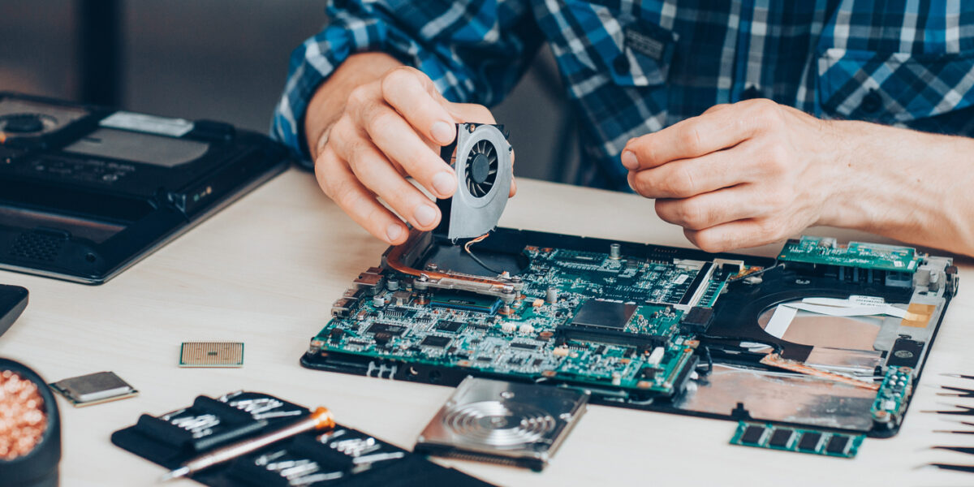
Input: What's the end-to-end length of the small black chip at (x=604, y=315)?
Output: about 1.4 inches
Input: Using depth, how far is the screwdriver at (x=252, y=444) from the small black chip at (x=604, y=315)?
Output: about 8.8 inches
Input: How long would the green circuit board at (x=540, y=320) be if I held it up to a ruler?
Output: about 8.9 inches
